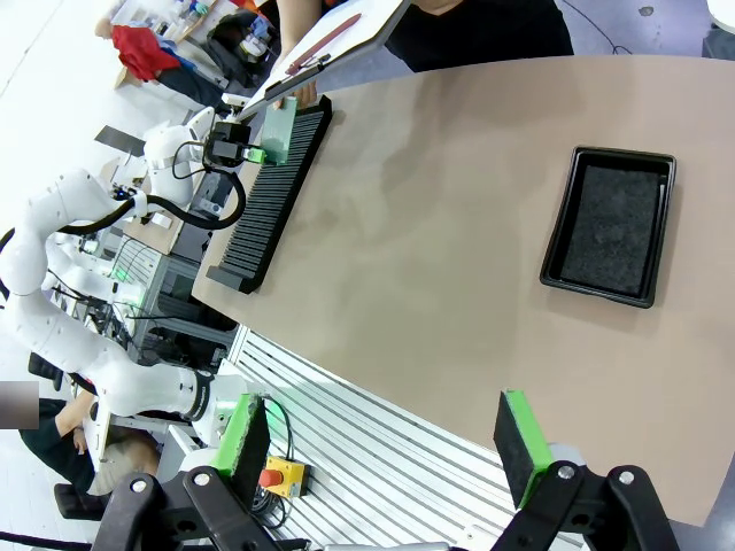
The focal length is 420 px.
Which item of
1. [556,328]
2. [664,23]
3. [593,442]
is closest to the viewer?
[593,442]

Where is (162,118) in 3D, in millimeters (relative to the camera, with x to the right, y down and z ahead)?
(-2460, -1958, 4236)

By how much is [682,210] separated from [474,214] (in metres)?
0.292

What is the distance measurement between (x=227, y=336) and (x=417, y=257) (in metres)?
1.650

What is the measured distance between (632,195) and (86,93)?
504.0 cm

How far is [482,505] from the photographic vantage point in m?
0.570

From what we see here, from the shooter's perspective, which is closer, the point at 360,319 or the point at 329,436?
the point at 360,319

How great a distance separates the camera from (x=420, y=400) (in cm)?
54.0

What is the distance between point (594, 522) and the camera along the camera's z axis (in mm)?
85

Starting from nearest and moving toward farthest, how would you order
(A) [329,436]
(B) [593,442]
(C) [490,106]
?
(B) [593,442]
(C) [490,106]
(A) [329,436]

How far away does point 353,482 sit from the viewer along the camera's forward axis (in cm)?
73.7

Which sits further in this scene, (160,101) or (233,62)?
(160,101)

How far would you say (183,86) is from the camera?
3040mm

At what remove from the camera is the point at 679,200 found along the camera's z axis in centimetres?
38.8

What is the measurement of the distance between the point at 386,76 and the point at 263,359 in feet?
6.895

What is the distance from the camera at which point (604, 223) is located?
17.23 inches

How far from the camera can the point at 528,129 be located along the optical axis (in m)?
0.557

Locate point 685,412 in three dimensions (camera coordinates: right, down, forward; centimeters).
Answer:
(32.9, 13.5, 32.5)

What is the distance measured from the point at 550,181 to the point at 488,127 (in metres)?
0.155

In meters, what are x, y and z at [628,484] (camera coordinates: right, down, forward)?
(0.065, 0.050, 0.080)

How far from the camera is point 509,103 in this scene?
1.948ft

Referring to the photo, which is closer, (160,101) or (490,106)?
(490,106)

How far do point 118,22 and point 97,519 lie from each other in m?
4.966
